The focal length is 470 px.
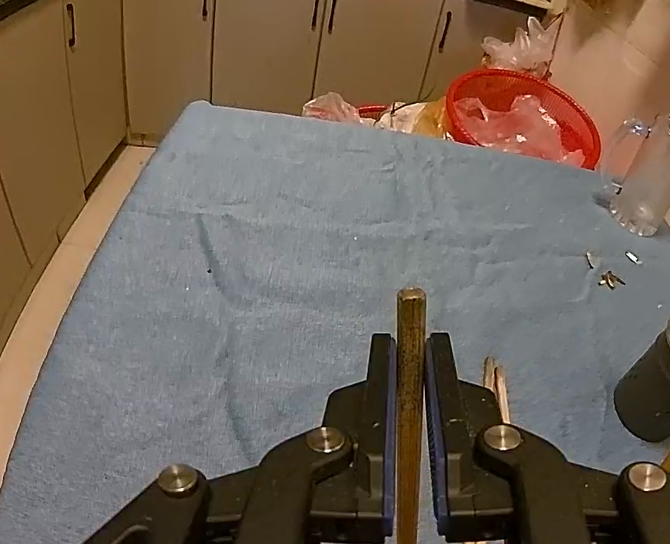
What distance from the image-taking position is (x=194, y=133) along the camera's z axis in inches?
21.61

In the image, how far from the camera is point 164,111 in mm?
1646

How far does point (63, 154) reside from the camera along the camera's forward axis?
1253 millimetres

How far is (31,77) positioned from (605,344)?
4.365 ft

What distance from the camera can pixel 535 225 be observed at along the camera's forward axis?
518mm

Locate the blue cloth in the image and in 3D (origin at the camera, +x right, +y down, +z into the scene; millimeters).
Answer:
[265,250], at (-64, -19, 432)

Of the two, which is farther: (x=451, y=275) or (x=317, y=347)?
(x=451, y=275)

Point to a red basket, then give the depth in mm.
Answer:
[525,117], 748 mm

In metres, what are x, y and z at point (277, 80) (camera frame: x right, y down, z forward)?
(-0.211, -0.653, 1.531)

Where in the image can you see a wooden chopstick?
(409, 467)

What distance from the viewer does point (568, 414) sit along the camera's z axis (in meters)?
0.344

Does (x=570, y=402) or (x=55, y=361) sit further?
(x=570, y=402)

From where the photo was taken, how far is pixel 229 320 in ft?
1.224

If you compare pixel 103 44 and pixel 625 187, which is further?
pixel 103 44

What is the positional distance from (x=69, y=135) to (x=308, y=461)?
1.509 metres

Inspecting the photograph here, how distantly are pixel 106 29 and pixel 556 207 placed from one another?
4.838 feet

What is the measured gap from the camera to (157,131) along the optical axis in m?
1.710

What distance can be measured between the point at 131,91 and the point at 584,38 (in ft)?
5.108

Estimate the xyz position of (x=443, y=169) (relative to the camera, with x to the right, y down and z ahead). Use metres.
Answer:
(0.136, -0.128, 0.572)

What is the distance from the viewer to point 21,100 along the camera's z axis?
955mm
